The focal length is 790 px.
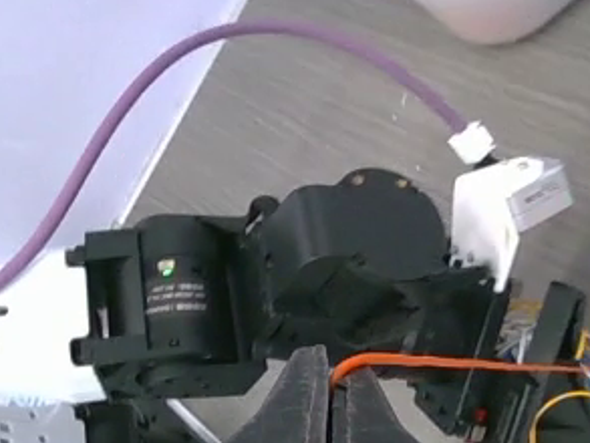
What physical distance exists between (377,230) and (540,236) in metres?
0.269

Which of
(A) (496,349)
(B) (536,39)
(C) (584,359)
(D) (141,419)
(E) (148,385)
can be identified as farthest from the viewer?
(D) (141,419)

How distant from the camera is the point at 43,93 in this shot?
0.807 m

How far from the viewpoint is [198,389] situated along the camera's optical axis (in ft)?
1.222

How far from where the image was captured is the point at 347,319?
362 millimetres

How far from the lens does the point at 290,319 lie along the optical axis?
1.172 ft

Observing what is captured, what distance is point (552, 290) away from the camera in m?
0.388

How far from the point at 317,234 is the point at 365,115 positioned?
15.07 inches

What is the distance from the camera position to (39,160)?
833 millimetres

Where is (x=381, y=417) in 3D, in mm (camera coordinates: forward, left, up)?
(106, -12, -27)

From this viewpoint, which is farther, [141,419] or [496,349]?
[141,419]

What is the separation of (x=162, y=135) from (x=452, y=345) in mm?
528

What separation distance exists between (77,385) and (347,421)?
0.902 ft

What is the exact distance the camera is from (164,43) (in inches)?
34.28

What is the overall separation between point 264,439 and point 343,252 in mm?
229

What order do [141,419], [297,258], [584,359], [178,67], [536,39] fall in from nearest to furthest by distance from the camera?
[297,258]
[584,359]
[536,39]
[141,419]
[178,67]

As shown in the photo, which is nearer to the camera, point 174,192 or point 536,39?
point 536,39

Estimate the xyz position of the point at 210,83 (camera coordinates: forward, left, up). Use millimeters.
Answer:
(827, 85, 140)

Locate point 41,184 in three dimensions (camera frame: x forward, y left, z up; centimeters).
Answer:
(84.7, 26.4, 3.8)

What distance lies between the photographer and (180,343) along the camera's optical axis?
34.5 centimetres

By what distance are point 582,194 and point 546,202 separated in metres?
0.161

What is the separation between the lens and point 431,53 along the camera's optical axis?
0.671 m

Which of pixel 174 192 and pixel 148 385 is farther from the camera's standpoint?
pixel 174 192
